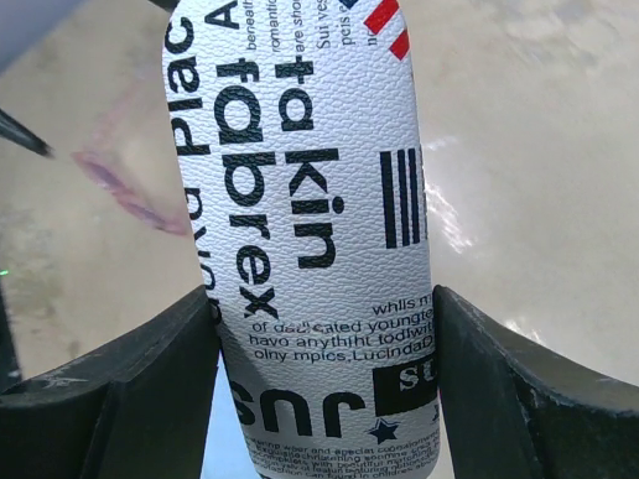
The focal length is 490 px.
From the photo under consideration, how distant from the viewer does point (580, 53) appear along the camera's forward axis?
36.7cm

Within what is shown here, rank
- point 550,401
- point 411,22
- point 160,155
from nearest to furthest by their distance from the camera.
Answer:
1. point 550,401
2. point 411,22
3. point 160,155

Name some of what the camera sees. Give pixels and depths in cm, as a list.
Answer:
- flag-print case [311,218]: 11.4 cm

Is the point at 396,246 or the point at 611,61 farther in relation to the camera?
the point at 611,61

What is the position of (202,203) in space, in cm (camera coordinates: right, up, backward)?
(-2.8, 0.9, -11.8)

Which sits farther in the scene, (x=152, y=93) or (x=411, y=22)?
(x=152, y=93)

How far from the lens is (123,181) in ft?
1.688

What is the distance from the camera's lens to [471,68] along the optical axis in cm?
39.8

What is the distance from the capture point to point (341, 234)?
11.5 centimetres

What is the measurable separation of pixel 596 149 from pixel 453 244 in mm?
124

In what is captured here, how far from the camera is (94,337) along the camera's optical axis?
1.582 feet

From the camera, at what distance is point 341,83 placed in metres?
0.106

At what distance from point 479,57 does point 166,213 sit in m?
0.321

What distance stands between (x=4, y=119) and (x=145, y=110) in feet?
1.091

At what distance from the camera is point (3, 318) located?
0.533 meters

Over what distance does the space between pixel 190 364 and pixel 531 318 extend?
0.291 m

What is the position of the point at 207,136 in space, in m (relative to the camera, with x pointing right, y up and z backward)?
(-0.026, 0.023, -0.112)

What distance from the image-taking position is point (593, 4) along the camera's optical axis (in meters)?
0.372
